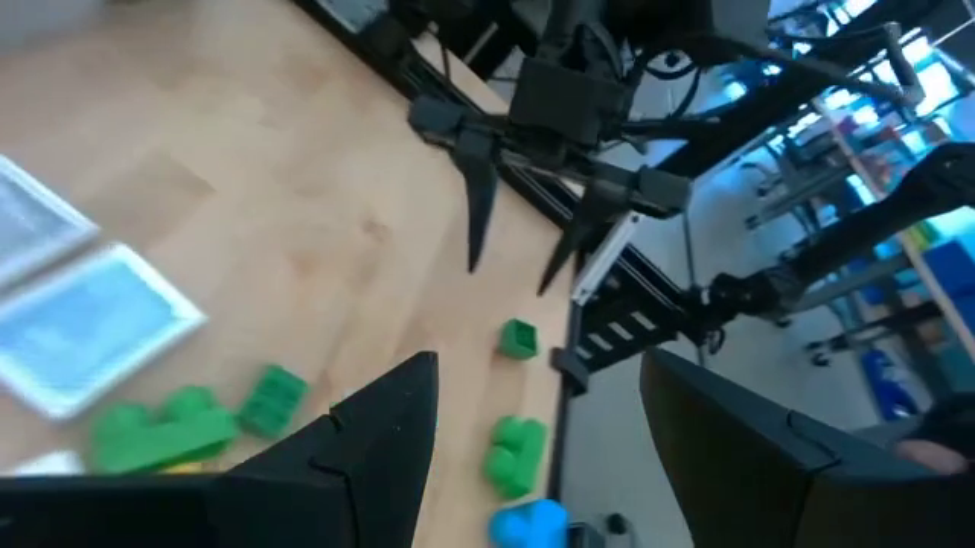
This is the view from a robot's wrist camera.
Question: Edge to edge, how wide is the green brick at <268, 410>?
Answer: about 0.029 metres

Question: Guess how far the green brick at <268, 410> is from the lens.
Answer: about 0.309 metres

